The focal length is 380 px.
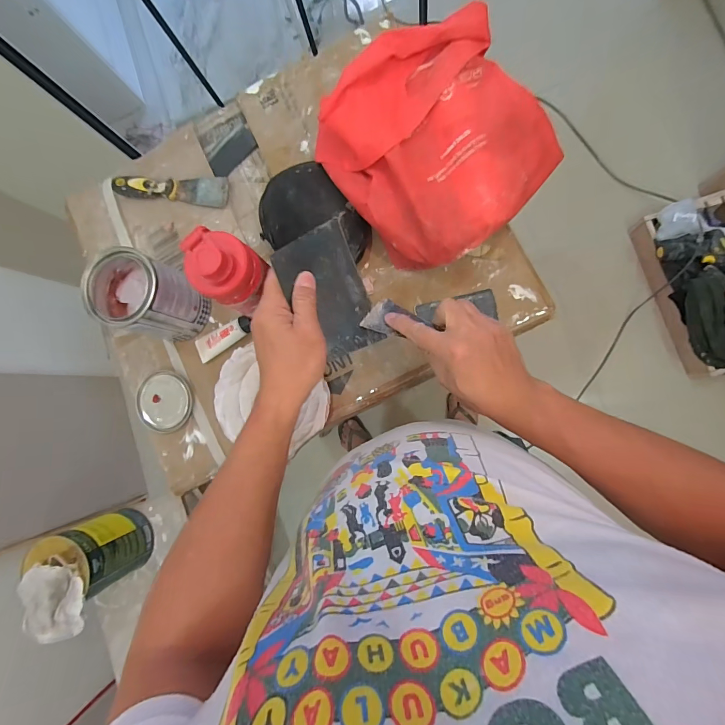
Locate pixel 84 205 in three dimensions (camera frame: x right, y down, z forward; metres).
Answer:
(-0.492, -0.278, 0.664)

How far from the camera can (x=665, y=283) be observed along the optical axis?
1.264 metres

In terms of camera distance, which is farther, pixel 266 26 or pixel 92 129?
pixel 266 26

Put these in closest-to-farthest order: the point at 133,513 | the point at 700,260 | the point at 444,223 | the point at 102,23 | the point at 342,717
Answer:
the point at 342,717 < the point at 444,223 < the point at 133,513 < the point at 700,260 < the point at 102,23

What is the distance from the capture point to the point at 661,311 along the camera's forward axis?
129.3cm

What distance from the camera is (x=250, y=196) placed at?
24.07 inches

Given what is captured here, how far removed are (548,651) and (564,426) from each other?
231 millimetres

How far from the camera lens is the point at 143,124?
1622mm

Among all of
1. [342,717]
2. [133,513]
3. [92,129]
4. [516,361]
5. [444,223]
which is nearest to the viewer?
[342,717]

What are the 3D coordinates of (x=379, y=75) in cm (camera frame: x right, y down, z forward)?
(2.1, -34.7, 45.3)

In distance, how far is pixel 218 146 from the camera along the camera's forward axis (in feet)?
2.043

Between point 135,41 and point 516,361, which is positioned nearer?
point 516,361

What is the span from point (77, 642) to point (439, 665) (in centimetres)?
145.4

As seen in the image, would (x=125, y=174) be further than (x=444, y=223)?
Yes

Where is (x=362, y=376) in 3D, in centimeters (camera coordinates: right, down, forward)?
(0.0, 2.1, 56.8)

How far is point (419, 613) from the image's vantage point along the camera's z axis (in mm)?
204

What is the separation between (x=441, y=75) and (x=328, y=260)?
27.0 cm

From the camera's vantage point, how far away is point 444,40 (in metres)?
0.445

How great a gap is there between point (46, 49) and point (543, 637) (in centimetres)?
193.5

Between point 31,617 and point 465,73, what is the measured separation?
126.7cm

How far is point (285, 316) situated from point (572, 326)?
1578 millimetres

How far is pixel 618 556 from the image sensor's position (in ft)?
0.650

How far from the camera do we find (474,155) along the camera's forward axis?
45.6cm
